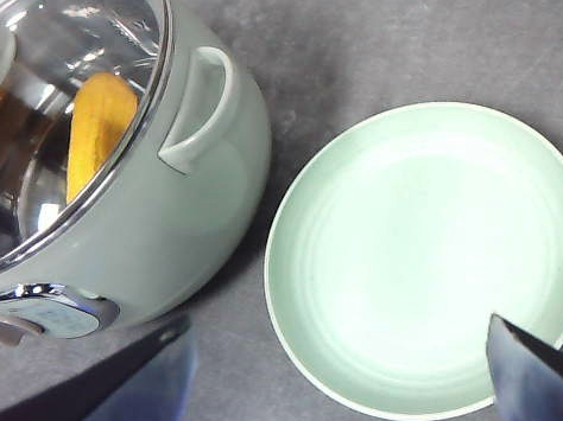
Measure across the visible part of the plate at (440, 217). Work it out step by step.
Physical size ≈ 19.7 cm
Opposite edges: (297, 366), (557, 151)
Size in pixels = √((557 − 297)² + (366 − 151)²) = 337 px
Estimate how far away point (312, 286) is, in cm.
36.0
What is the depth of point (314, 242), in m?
0.371
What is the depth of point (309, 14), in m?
0.467
